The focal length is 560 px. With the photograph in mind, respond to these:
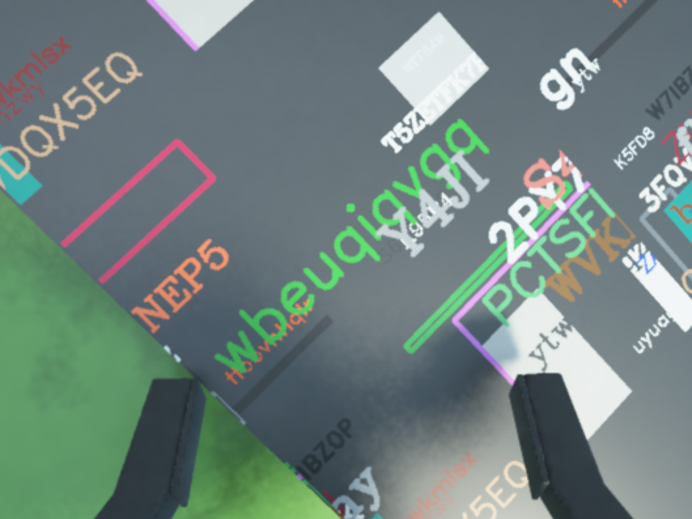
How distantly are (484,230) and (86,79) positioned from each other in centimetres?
10.0

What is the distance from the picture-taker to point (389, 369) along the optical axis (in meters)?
0.139

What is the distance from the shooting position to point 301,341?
0.445ft

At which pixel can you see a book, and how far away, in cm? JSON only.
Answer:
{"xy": [407, 208], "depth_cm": 13.9}

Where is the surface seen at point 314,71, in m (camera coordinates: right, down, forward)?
(-0.007, -0.045, 0.135)

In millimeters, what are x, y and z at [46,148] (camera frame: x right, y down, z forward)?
(-67, -25, 128)

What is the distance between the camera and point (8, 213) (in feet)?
0.482

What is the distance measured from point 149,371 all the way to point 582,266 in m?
0.117

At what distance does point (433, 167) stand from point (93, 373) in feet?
0.338

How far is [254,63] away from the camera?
13.3cm

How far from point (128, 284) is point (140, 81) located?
4.6 cm

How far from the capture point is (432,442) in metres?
0.140

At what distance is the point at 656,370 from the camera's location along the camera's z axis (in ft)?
0.486

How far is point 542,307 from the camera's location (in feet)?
0.471

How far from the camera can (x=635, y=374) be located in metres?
0.147
